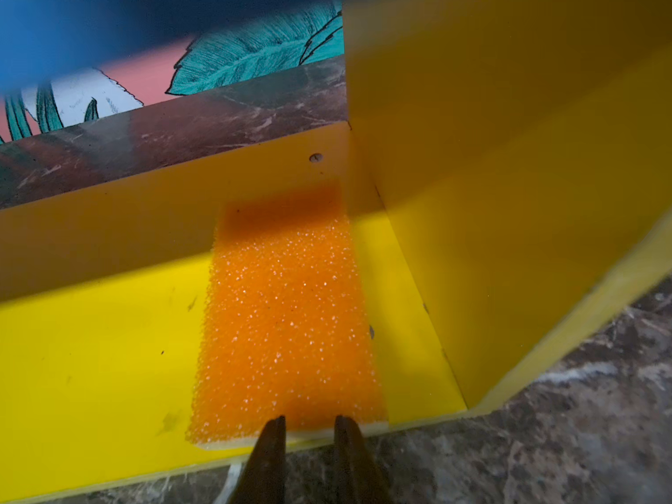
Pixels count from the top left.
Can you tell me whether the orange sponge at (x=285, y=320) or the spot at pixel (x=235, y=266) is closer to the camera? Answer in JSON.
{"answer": "orange sponge at (x=285, y=320)"}
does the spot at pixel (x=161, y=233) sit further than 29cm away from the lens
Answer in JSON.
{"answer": false}
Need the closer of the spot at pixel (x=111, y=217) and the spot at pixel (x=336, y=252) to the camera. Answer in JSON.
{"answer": "spot at pixel (x=336, y=252)"}
